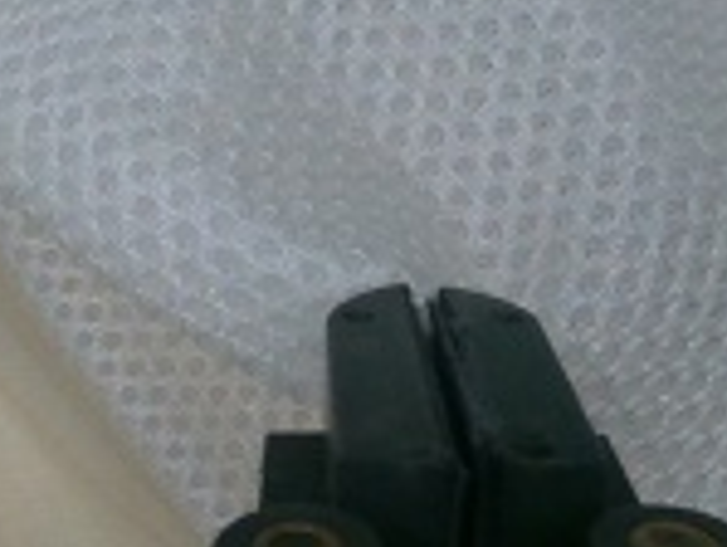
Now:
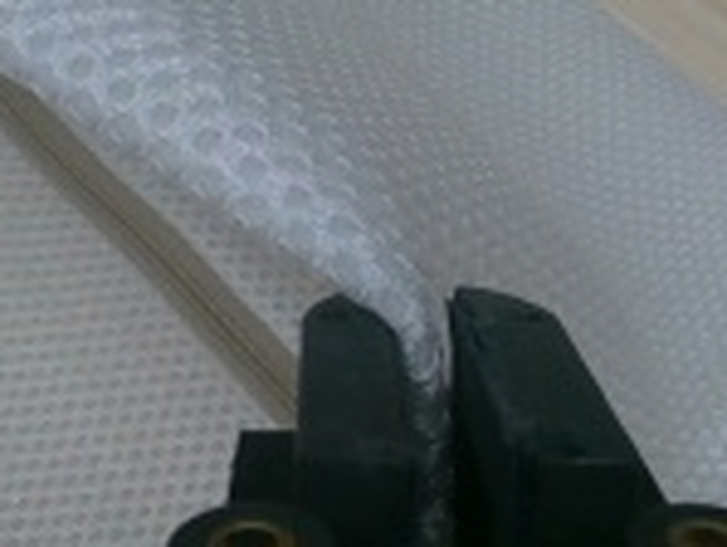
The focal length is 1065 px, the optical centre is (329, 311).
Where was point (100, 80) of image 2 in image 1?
moved
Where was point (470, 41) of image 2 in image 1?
out of view
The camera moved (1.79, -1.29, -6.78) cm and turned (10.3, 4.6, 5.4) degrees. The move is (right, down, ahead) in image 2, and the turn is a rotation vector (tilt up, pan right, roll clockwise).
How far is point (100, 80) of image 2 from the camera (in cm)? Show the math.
In image 1: it moved, so can't triangulate
Depth ≈ 10.4 cm
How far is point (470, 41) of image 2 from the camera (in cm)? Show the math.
In image 1: out of view, so can't triangulate
Depth ≈ 23.8 cm
